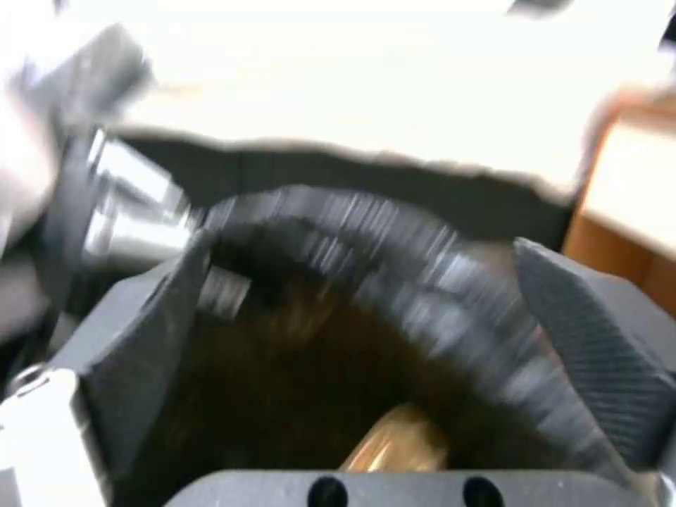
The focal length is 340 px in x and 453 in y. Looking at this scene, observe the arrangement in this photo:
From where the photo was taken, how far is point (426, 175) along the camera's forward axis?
58.9 centimetres

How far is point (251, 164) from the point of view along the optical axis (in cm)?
47.7

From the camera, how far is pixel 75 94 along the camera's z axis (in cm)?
35.7

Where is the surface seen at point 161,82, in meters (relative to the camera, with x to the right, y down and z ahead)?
(-0.197, -0.142, 0.380)

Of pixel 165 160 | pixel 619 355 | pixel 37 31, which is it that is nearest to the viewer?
pixel 619 355

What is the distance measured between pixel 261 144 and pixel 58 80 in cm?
21.9

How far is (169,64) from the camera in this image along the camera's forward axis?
374 millimetres

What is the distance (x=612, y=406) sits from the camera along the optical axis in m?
0.076

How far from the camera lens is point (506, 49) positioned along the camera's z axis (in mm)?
564

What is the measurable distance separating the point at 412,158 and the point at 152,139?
0.382 metres

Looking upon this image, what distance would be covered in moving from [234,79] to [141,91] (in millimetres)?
102

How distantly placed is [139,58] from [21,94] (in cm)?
11.3

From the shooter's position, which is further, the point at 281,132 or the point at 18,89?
the point at 281,132

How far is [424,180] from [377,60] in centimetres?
18.6

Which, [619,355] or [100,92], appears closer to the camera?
[619,355]

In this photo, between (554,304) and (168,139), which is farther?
(168,139)

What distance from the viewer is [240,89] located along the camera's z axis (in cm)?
42.2

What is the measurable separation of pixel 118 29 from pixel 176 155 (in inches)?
4.73

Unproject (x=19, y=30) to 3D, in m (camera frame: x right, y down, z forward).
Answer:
(-0.296, -0.155, 0.319)

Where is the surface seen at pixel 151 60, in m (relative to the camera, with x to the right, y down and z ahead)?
(-0.199, -0.154, 0.365)

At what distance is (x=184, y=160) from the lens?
44.1 centimetres

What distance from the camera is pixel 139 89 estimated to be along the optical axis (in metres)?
0.375

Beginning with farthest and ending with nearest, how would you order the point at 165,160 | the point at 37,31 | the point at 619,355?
the point at 165,160, the point at 37,31, the point at 619,355
